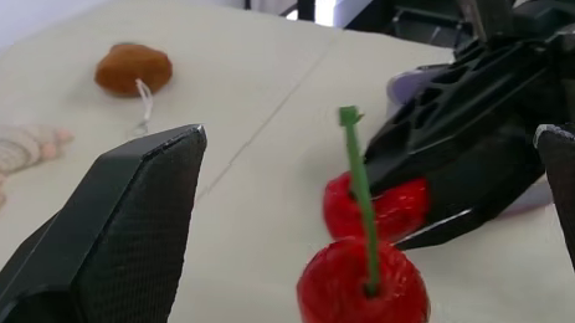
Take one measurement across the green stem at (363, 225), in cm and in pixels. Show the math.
True size ≈ 4.0 cm
Edge pixels: (349, 106), (372, 294)
Size in the image = √((372 − 349)² + (294 − 106)²) = 189 px
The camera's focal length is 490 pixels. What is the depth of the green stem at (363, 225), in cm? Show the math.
Distance = focal length × true size / size in the image = 490 × 4.0 / 189 = 10.4 cm
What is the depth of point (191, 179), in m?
0.091
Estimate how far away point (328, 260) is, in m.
0.106
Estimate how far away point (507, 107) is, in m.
0.131
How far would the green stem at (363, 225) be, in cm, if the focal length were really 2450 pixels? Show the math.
Distance = focal length × true size / size in the image = 2450 × 4.0 / 189 = 51.9 cm
